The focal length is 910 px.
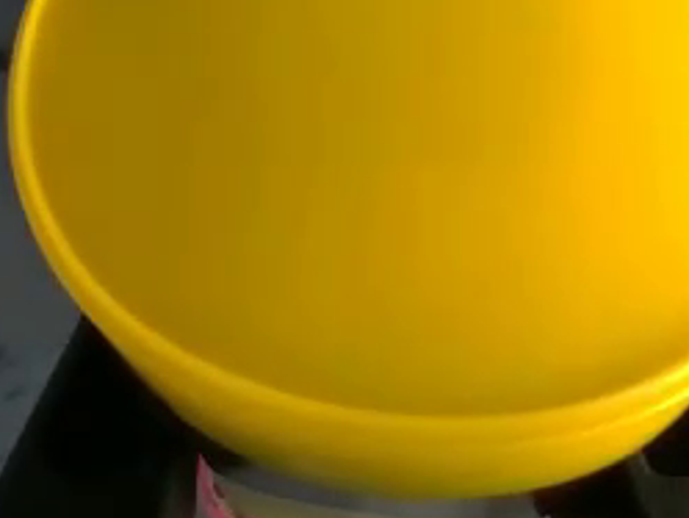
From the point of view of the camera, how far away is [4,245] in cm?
22.2

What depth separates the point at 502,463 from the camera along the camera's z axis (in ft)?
0.221

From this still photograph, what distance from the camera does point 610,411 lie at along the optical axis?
2.55 inches

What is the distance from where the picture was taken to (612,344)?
0.067 metres

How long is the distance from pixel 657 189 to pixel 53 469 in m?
0.055

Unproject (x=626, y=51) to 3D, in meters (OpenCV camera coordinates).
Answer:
(0.023, -0.017, 0.075)

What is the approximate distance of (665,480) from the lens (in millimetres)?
80

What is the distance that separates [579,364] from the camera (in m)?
0.066

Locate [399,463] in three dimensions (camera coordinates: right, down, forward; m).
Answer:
(0.004, 0.015, 0.067)

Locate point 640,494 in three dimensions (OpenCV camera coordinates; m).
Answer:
(0.025, 0.020, 0.079)

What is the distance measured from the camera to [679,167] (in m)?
0.073

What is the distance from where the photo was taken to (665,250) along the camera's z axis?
0.230 feet

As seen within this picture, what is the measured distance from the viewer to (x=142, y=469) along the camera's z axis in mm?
79
